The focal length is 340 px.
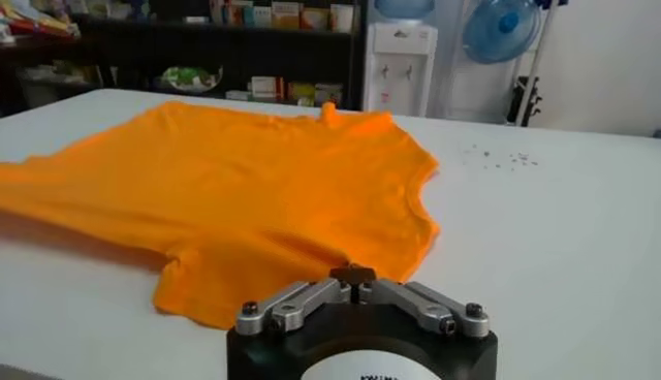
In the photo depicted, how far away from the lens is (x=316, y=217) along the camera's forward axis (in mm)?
367

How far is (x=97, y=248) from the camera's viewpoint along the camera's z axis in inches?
12.90

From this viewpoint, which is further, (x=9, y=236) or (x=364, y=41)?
(x=364, y=41)

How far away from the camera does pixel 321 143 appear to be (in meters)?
0.54

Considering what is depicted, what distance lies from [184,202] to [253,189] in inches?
3.13

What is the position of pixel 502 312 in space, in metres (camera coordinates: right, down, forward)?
(0.137, 0.098, 0.273)

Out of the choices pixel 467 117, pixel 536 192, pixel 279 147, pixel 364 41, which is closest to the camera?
pixel 536 192

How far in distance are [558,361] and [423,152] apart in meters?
0.32

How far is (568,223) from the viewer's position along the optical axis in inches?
15.00

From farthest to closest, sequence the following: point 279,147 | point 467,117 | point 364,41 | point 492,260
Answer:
point 467,117, point 364,41, point 279,147, point 492,260

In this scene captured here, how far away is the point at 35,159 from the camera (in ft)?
1.50

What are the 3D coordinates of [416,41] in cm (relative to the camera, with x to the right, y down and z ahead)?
(35.3, -64.1, 144.5)

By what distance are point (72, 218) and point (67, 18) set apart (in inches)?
78.11

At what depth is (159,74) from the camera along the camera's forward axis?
2.08 m

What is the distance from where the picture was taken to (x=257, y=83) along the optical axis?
1951 mm

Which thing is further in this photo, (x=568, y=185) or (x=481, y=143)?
(x=481, y=143)

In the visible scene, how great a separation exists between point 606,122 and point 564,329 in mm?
2112

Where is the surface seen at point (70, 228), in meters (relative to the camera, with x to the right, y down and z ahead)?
(-0.276, 0.039, 0.351)

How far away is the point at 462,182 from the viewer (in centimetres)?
45.8

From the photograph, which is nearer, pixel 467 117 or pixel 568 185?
pixel 568 185

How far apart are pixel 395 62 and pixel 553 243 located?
4.367ft

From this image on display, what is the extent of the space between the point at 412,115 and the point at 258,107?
1.10 m

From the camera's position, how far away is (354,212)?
1.243 ft
